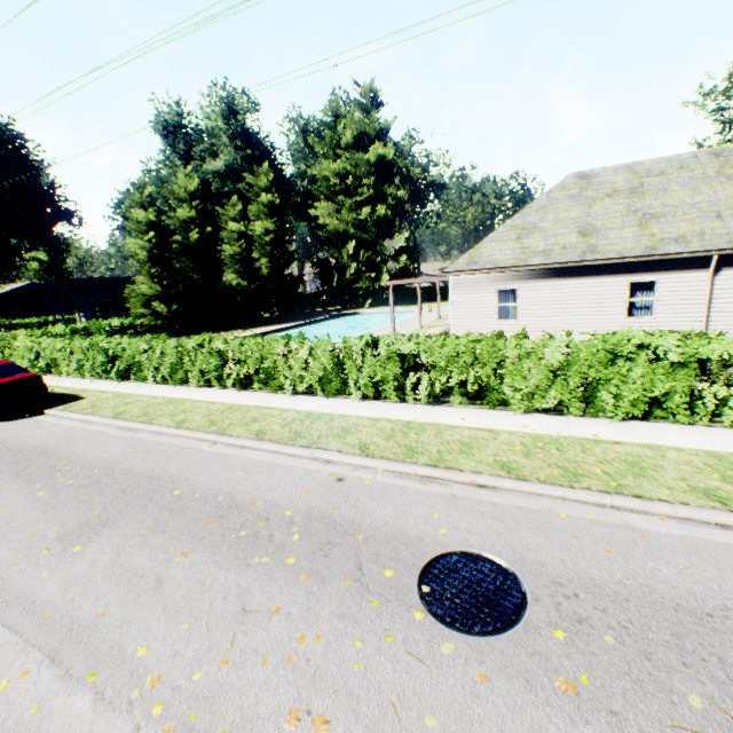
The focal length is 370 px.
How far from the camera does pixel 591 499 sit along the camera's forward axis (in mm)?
5250

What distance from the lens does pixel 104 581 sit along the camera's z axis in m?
4.51

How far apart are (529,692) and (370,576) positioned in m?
1.83

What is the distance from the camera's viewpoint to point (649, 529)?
4.67m

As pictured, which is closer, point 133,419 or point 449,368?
point 449,368

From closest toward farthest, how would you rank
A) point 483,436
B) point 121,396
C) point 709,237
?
point 483,436 → point 121,396 → point 709,237

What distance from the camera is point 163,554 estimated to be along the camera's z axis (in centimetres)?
489

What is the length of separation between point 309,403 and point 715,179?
62.0 feet

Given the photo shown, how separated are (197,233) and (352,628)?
117 feet

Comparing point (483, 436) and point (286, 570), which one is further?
point (483, 436)

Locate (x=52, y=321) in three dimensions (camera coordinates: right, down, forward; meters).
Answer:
(-43.19, -6.21, 50.34)

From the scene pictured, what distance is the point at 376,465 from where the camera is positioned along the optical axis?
6.71 metres

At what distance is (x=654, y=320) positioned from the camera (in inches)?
573

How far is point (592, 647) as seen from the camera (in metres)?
3.28

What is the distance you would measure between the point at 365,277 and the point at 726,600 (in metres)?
41.2

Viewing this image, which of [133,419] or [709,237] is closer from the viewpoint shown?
[133,419]

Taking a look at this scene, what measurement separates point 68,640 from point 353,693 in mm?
3026

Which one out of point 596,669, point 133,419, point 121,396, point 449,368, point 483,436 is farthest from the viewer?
point 121,396

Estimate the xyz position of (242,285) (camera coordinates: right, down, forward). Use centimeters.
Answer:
(-1264, -821, 3728)

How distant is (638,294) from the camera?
14906 millimetres

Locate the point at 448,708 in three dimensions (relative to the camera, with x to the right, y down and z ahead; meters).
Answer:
(0.65, 2.71, 2.91)

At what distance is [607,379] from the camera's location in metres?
7.52

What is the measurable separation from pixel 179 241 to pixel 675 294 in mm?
33287
